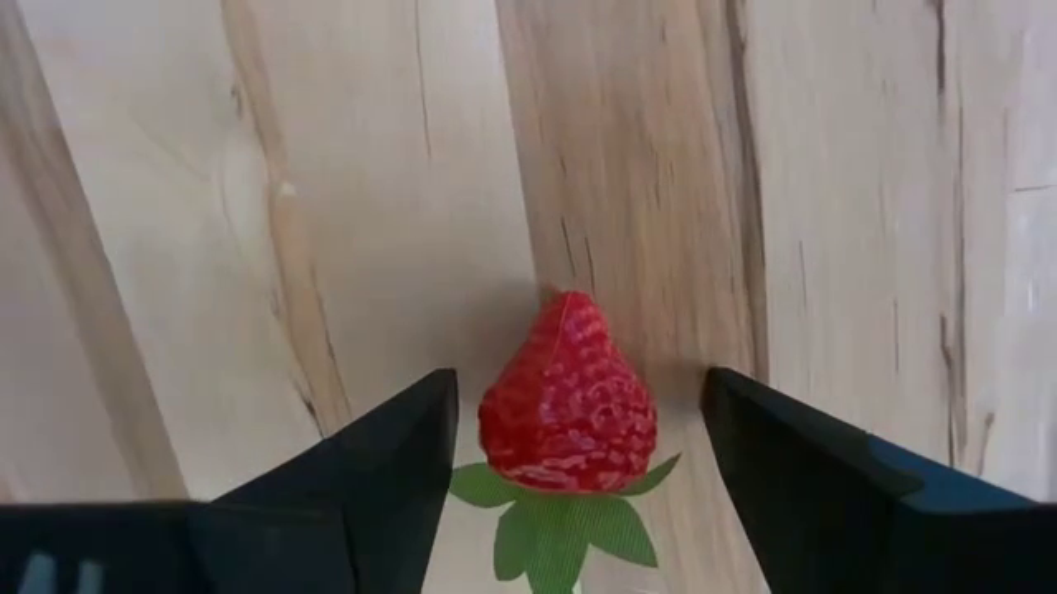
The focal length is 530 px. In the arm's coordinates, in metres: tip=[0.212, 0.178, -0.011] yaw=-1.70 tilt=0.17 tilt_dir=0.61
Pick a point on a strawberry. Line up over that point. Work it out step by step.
Strawberry: at (567, 401)
Where the gripper would land: (582, 391)
Error right in the image ≈ -0.003 m
Error up in the image ≈ 0.007 m
Image right, in the arm's axes = (cos(yaw), sin(yaw)) = (cos(-1.70), sin(-1.70)) = (-0.129, -0.992)
Image up, in the arm's axes = (-sin(yaw), cos(yaw)) = (0.992, -0.129)
Move = error right × image right + error up × image up = -0.003 × (-0.129, -0.992) + 0.007 × (0.992, -0.129) = (0.007, 0.002) m
New position = tip + move = (0.212, 0.178) + (0.007, 0.002) = (0.219, 0.180) m
Distance to move = √(0.007² + 0.002²) = 0.007 m
Lined up before the move (within 0.02 m)? 0.007 < 0.02, so yes
